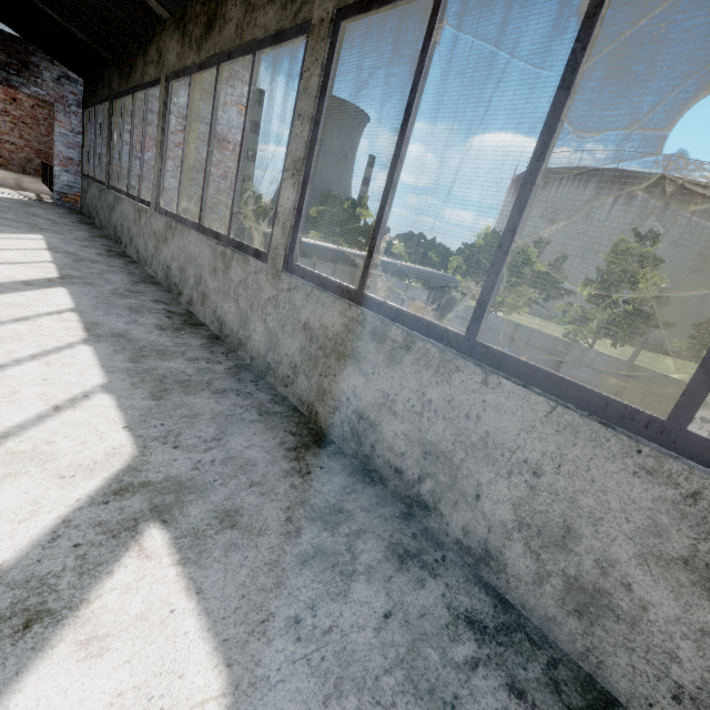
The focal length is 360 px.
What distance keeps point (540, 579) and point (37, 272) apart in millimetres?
4852

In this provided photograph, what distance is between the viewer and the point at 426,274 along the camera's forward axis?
632 inches

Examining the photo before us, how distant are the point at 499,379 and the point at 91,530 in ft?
5.16

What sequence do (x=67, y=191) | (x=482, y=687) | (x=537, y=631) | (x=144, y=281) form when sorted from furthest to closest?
(x=67, y=191)
(x=144, y=281)
(x=537, y=631)
(x=482, y=687)

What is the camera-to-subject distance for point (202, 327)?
337 cm

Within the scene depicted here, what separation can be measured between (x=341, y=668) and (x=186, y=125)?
4.68 metres

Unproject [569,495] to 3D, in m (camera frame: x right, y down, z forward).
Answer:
(0.75, 0.49, 1.24)

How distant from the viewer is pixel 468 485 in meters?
1.51

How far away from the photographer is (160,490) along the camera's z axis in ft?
4.77

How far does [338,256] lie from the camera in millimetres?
12406

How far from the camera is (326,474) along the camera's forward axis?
1831 millimetres

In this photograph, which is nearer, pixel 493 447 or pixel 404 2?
pixel 493 447

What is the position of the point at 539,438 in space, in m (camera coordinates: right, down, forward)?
(0.68, 0.31, 1.30)

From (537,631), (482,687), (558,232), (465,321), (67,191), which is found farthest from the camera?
(558,232)

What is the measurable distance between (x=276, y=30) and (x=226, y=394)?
254cm

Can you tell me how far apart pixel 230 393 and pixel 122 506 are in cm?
106

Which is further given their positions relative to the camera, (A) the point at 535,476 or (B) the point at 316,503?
(B) the point at 316,503

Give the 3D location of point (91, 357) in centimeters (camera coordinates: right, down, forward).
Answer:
(-171, 2, 231)

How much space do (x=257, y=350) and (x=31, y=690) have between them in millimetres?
2109

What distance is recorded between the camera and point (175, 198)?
10406 mm

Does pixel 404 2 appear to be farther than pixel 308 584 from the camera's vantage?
Yes

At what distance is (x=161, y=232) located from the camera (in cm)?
440

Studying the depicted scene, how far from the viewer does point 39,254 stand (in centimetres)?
425
